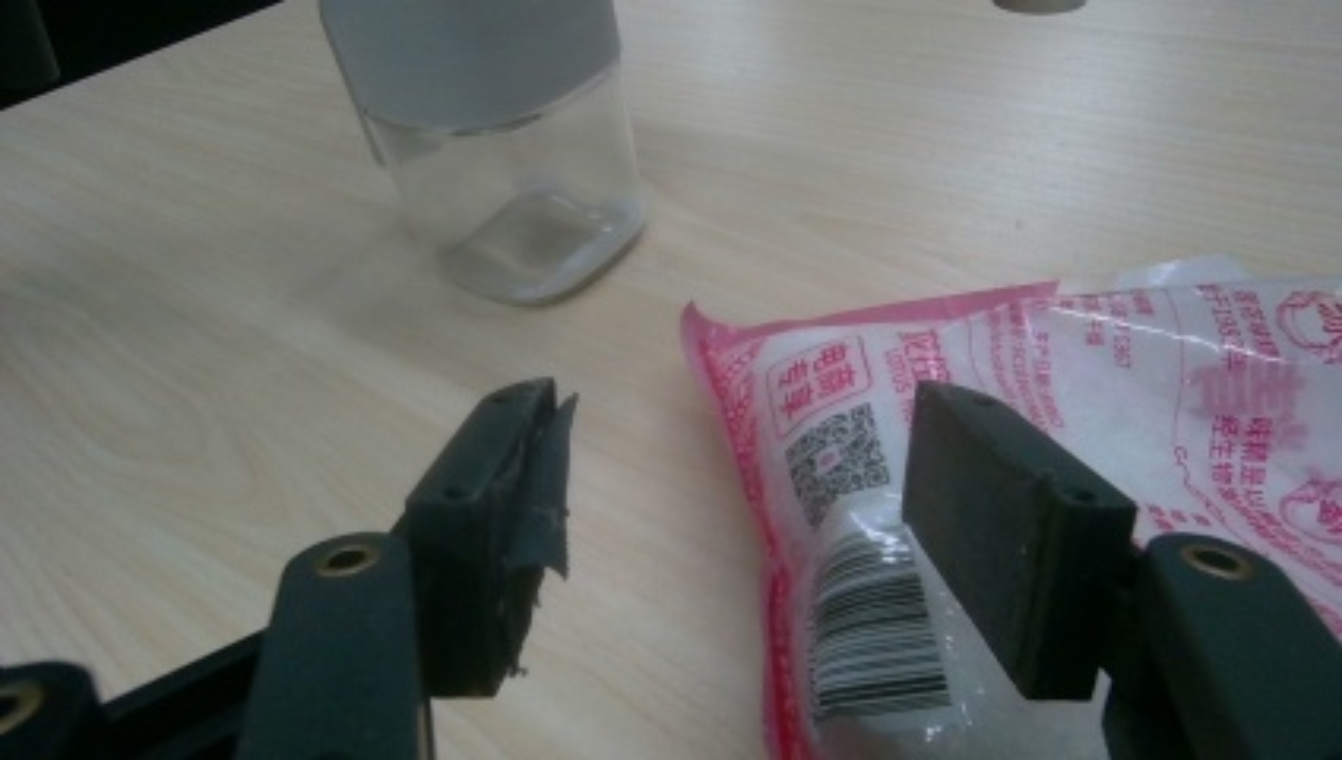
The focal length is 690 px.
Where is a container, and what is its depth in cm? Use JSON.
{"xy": [482, 77], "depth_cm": 18.4}
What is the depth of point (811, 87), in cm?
34.4
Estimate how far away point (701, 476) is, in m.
0.185
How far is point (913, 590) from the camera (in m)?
0.106
